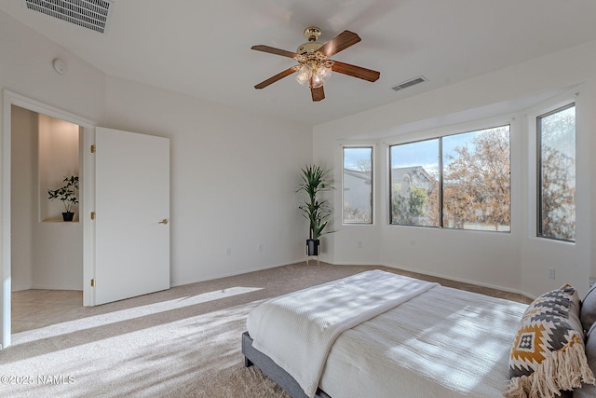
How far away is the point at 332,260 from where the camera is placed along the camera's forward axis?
17.0 feet

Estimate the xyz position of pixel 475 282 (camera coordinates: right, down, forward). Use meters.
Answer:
(2.56, 1.21, 3.95)

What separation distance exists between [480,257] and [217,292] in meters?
3.71

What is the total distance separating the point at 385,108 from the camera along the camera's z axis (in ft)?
14.4

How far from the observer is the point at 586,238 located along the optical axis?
2.69 meters

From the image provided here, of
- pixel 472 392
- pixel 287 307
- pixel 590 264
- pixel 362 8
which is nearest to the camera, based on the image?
pixel 472 392

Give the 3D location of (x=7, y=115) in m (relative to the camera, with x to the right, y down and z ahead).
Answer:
(-2.38, -0.69, 2.25)

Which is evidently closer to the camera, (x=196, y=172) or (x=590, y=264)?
(x=590, y=264)

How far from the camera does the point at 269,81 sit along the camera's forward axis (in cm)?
276

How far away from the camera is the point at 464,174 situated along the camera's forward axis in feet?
13.9

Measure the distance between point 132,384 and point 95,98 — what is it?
3066 mm

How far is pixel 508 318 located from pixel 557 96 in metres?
2.79

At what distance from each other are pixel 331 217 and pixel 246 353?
3.53 metres

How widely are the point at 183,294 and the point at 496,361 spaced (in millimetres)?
3328

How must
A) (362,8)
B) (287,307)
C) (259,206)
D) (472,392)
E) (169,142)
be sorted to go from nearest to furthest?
1. (472,392)
2. (287,307)
3. (362,8)
4. (169,142)
5. (259,206)

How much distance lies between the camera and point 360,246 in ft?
17.0

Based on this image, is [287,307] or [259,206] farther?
[259,206]

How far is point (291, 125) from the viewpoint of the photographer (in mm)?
5254

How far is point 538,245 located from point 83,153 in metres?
5.66

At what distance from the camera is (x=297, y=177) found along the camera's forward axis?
5316 millimetres

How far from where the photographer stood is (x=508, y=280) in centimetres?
367

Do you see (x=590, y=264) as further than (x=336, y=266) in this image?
No

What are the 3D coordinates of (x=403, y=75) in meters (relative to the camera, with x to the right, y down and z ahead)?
(1.28, -1.50, 3.31)
